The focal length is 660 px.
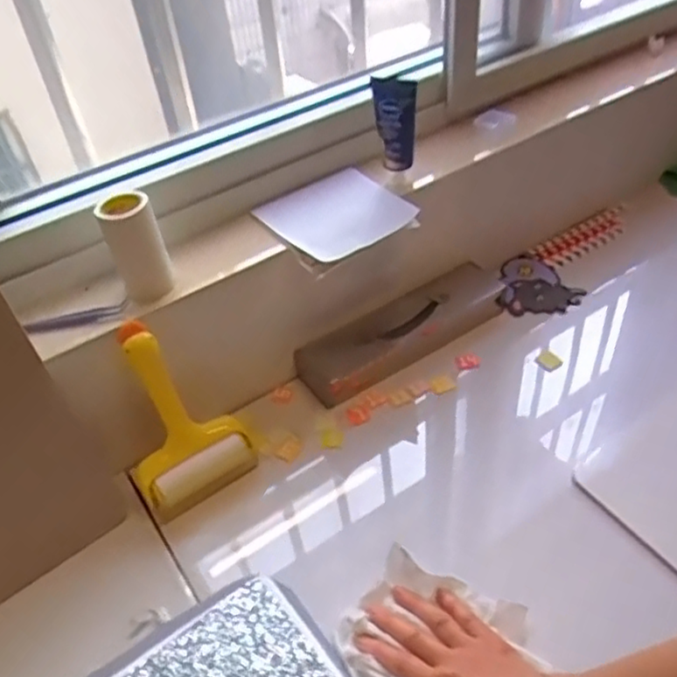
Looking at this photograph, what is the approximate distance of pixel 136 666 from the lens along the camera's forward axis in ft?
1.952

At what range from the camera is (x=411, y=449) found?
1.726 meters

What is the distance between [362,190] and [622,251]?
472mm

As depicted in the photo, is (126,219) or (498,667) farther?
(126,219)

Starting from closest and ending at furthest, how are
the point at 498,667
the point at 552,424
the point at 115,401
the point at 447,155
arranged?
the point at 498,667 → the point at 115,401 → the point at 447,155 → the point at 552,424

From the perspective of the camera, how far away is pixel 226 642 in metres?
0.603

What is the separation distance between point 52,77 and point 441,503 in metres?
1.528

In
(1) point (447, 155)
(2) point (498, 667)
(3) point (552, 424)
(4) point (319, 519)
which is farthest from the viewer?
(3) point (552, 424)

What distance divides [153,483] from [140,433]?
3.44 inches

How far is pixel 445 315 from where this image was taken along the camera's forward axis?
2.943 ft

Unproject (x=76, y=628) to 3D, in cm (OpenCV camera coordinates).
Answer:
(-25.7, 28.4, 64.8)

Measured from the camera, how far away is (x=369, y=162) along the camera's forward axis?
2.606 feet

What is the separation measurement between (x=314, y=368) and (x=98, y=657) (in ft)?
1.285

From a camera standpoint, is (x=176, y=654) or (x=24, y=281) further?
(x=24, y=281)

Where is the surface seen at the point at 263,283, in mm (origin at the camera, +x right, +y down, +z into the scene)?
(-86, -63, 759)

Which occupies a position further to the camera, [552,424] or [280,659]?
[552,424]

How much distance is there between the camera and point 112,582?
68.0 centimetres

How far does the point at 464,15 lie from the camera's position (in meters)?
0.792

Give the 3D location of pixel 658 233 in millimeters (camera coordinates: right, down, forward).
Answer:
(524, -173, 1082)

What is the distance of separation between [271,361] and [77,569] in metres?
0.319

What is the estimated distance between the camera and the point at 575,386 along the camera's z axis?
79.90 inches

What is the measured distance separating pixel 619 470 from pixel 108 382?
107.7cm

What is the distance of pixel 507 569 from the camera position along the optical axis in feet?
6.448
